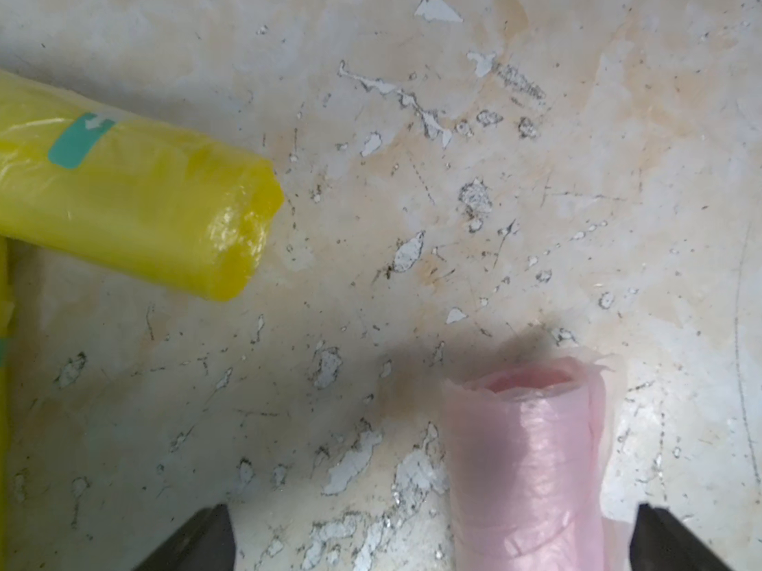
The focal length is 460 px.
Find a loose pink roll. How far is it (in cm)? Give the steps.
Location: (528, 498)
Edges: (452, 531), (602, 515)
Apparent span = sqrt((602 - 452)^2 + (531 - 515)^2) = 151 px
Real span ≈ 4.7 cm
Distance from the camera = focal length * real span / apparent span = 460 * 4.7 / 151 = 14.3 cm
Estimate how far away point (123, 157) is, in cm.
14.6
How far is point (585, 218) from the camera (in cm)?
19.8
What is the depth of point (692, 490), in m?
0.19
